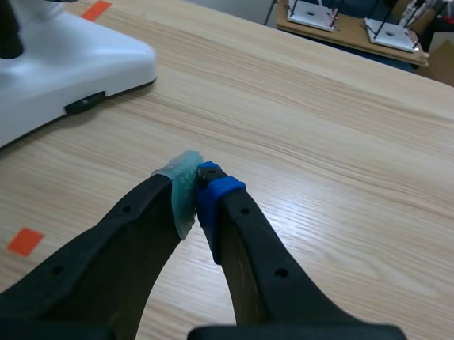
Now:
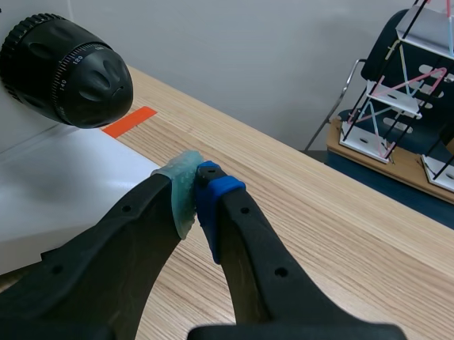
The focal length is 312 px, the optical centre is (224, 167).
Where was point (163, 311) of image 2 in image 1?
[159, 131]
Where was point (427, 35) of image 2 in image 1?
out of view
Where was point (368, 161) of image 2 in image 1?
[316, 32]
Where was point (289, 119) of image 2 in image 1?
[239, 7]
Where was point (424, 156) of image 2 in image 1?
[366, 19]
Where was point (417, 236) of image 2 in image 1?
[336, 65]
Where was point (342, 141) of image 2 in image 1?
[290, 17]
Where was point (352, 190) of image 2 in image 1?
[286, 40]
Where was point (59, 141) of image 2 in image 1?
[49, 25]
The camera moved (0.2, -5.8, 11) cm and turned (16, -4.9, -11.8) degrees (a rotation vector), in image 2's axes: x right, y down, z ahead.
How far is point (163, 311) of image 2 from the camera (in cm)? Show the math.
Match in image 1: (159, 131)
Lens distortion: small
Corrected for the turn = (159, 131) rotated by (-16, 4.9, 11.8) degrees = (186, 208)
Disparity in y = 208 - 311 = -103 px
Pixels from centre = 208 - 167 = 41 px
Depth = (focal length * move down - pixels from centre * move ahead) / disparity = (312 * (-5.8) - 41 * 11) / (-103) = (-1809.6 - 451) / (-103) = -2260.6 / (-103) = 21.9 cm
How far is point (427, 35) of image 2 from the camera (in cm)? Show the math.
Match in image 1: out of view, so can't triangulate
Depth by eye ≈ 87.3 cm
